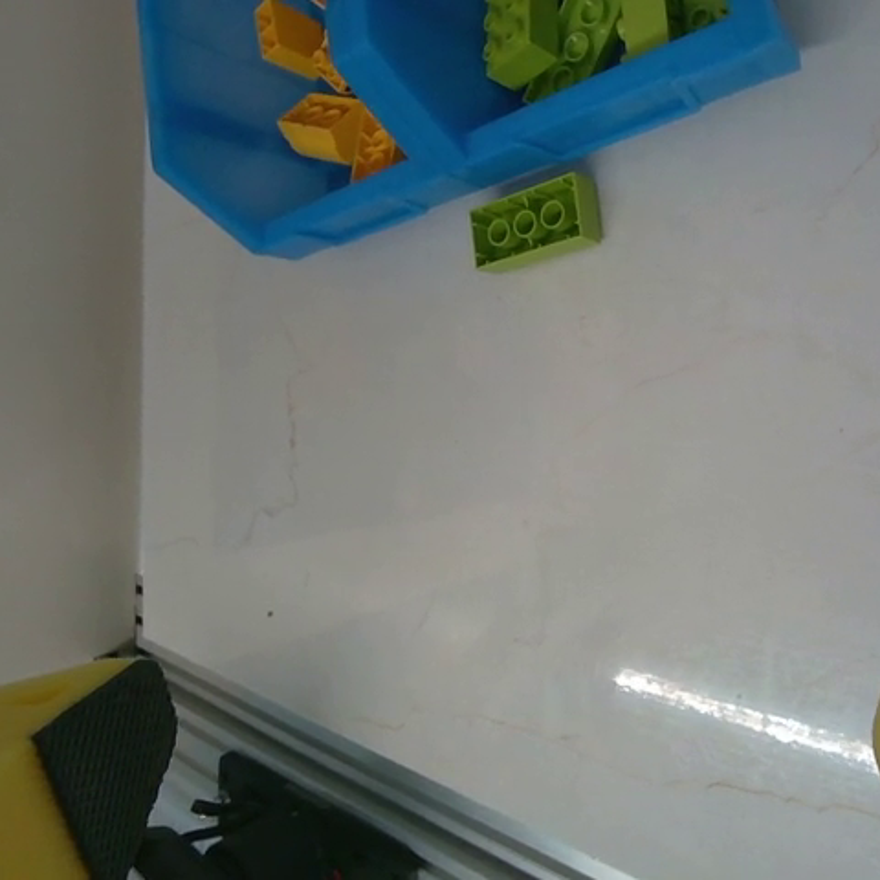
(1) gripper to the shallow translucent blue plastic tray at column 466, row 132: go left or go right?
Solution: The shallow translucent blue plastic tray at column 466, row 132? left.
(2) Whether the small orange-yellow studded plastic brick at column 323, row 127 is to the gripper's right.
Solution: No.
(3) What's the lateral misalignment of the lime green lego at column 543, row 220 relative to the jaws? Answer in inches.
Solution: Probably 0.5 in right.
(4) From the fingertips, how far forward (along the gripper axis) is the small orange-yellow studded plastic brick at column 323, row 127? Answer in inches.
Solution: Around 14.9 in to go.
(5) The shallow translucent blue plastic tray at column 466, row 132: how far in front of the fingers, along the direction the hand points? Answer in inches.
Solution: Something like 11.5 in.
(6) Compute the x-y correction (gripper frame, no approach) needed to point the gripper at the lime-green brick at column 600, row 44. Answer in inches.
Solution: To center the lime-green brick at column 600, row 44 on the tool axis, the gripper moves 1.5 in right and 3.4 in up.
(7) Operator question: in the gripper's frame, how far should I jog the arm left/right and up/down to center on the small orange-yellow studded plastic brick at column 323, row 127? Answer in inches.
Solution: It's 4.4 in left and 1.9 in up in the gripper's frame.
